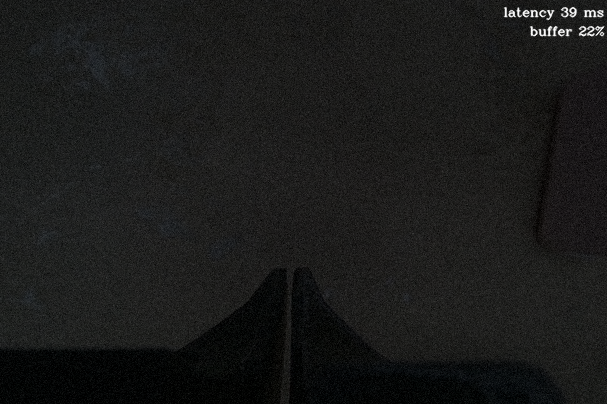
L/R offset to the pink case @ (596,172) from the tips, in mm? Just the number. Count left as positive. -242
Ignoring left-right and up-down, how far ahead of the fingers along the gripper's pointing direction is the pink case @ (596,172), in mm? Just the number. 167
